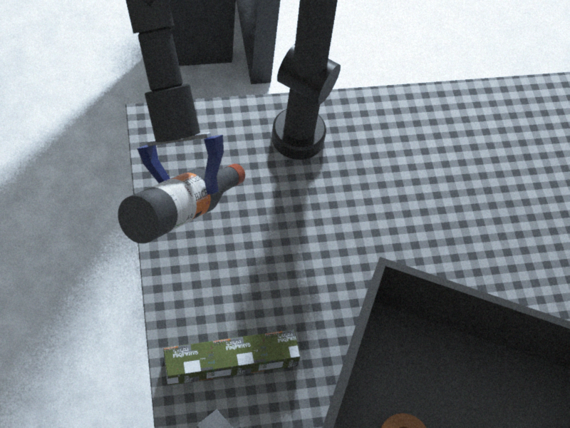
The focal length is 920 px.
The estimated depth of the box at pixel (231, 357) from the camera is 4.3 feet.
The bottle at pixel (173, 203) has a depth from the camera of 3.7 feet.
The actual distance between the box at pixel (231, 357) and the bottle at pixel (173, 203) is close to 1.0 feet.
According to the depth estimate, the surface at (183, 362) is 4.3 feet from the camera.
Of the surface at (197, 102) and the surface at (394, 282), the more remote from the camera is the surface at (197, 102).
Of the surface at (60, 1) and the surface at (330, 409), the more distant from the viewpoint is the surface at (60, 1).
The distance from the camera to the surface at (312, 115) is 4.8 feet.
